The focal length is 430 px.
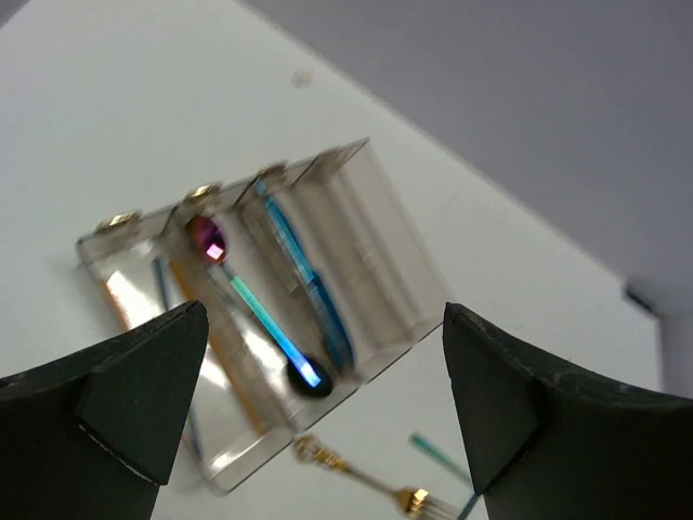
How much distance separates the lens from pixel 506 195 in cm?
70.5

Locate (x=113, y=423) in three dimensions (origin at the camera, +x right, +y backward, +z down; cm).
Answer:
(-4.7, -8.9, 3.3)

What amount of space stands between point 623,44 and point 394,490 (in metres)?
0.548

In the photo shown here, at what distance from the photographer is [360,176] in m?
0.557

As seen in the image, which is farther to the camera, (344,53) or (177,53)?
(344,53)

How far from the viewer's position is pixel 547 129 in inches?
22.95

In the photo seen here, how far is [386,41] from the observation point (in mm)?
538

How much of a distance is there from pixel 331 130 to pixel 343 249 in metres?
0.164

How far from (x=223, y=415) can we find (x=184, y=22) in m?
0.441

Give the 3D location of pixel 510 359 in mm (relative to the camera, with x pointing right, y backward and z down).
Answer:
(37, -92, 21)

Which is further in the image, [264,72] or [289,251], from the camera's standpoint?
[264,72]

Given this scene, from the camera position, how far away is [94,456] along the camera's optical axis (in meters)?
0.082

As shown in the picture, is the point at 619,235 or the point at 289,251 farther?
the point at 619,235

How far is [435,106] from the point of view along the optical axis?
0.602m

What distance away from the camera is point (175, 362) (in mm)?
121

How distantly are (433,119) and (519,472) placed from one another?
1.978ft

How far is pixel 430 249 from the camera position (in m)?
0.585
